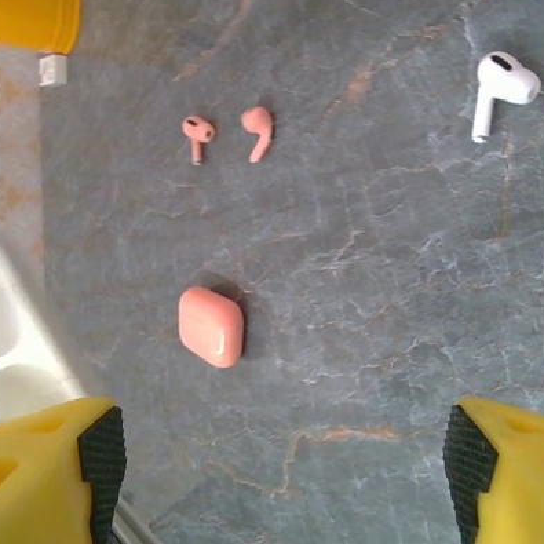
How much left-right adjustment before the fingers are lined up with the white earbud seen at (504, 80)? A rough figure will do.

78 mm to the right

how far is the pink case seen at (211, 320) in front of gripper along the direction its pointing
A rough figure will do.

209 mm

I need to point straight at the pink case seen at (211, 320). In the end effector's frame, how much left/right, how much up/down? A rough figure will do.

45 mm to the left, 133 mm down

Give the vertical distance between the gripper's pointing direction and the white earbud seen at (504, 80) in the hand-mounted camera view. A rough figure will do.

34 mm up

